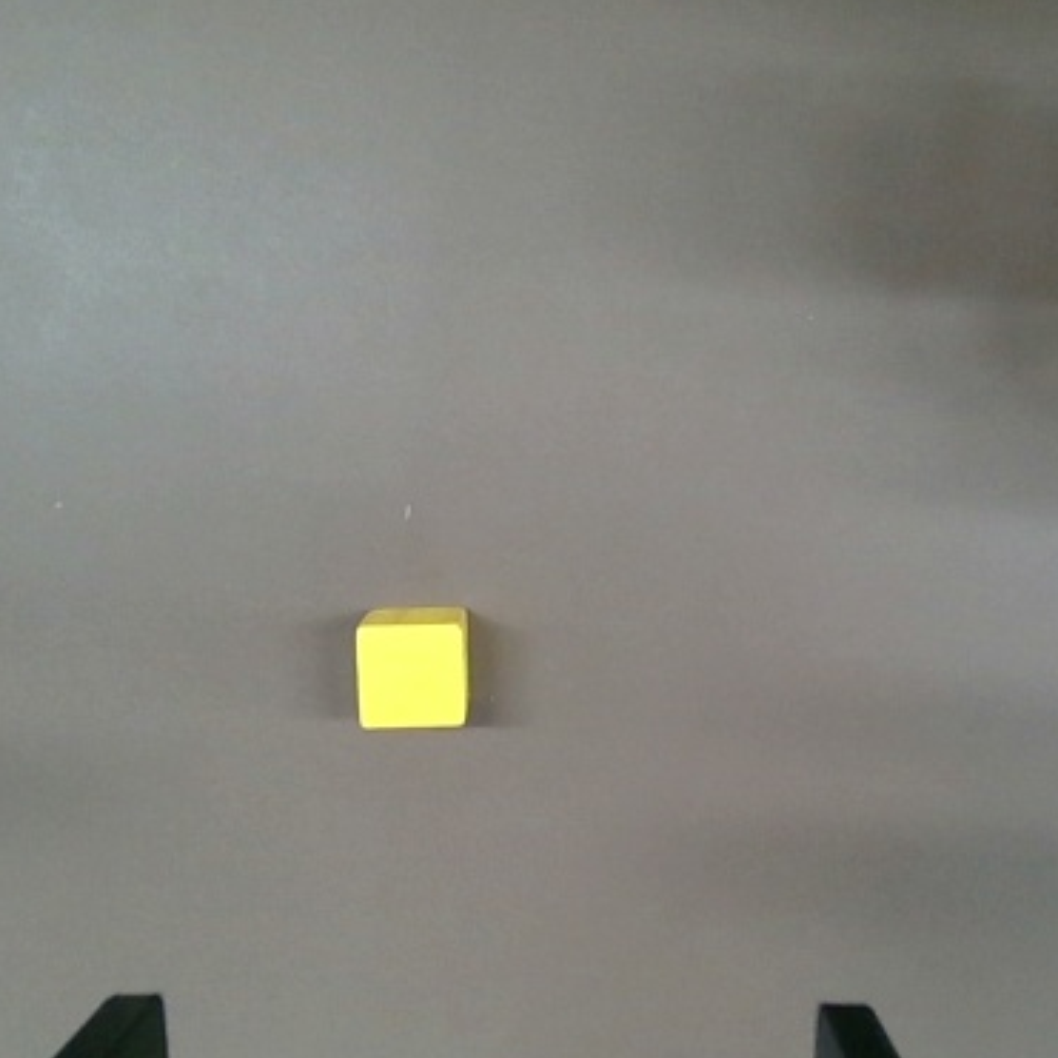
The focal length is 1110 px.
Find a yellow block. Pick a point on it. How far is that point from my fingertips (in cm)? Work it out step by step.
Where the fingertips would meet: pixel (501, 1030), depth ~ 16.4 cm
Yellow block: pixel (412, 651), depth ~ 51.3 cm
Ahead = object depth - fingertip depth = 51.3 - 16.4 = 34.9 cm
Right of the fingertips ~ -6.5 cm
Down from the fingertips ~ -4.9 cm
Straight-line distance = sqrt(ahead**2 + right**2 + down**2) = sqrt(34.9**2 + (-6.5)**2 + (-4.9)**2) = 35.8 cm
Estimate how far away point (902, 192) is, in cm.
52.7
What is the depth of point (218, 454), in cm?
54.6
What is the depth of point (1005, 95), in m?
0.520
